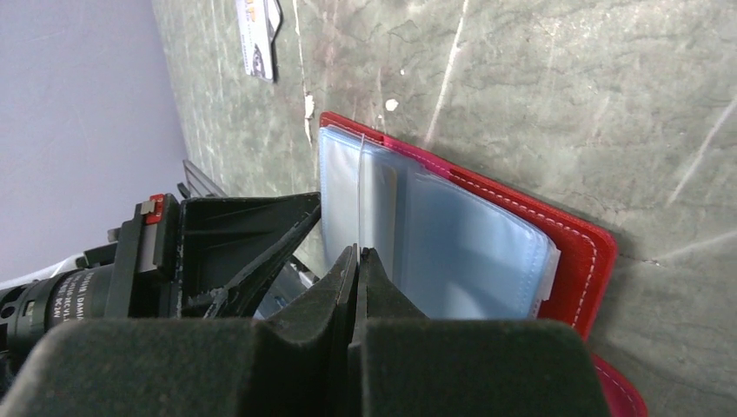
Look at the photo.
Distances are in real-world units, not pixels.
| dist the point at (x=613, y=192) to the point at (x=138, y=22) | 719 mm |
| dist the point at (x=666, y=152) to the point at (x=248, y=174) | 348 mm |
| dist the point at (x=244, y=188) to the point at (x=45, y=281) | 220 mm |
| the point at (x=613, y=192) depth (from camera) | 97 mm |
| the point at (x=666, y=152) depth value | 85 mm |
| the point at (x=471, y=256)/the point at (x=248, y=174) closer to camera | The point at (x=471, y=256) |
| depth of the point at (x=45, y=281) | 187 mm |
